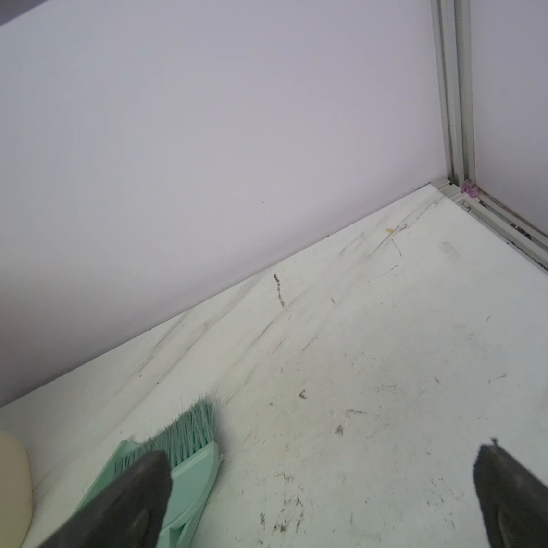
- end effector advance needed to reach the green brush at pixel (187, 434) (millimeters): 179
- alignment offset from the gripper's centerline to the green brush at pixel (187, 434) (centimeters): left: 14, down: 21
